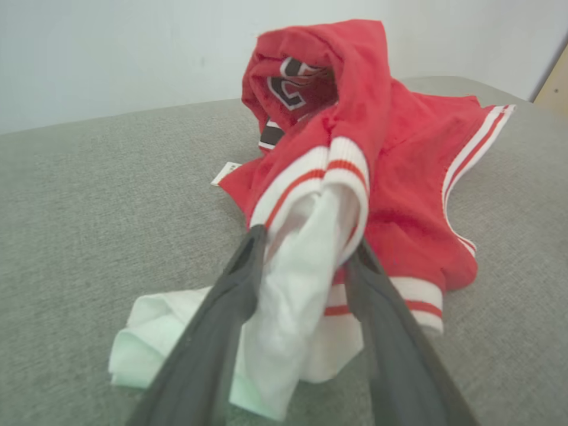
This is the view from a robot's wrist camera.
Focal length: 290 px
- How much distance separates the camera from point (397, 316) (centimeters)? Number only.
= 7.0
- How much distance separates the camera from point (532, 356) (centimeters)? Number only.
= 12.6
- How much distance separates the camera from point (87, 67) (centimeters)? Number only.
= 39.0
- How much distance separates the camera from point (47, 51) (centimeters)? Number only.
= 36.0
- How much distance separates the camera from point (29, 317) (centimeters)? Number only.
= 11.5
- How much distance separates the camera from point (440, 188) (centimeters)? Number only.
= 17.1
